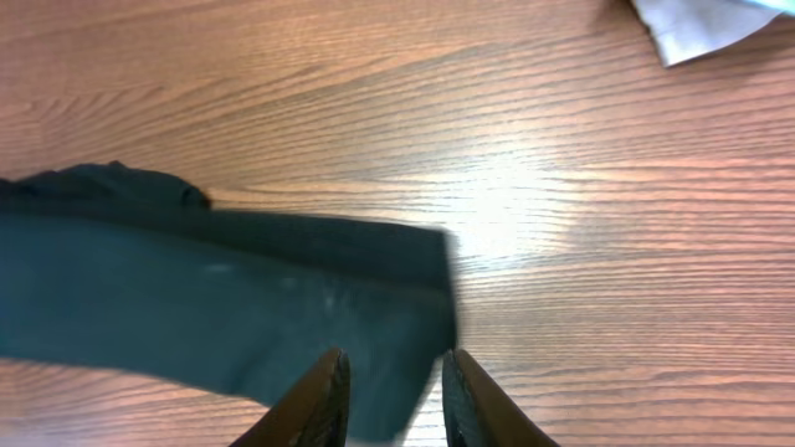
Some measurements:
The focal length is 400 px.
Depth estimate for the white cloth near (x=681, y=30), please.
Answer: roughly 314 millimetres
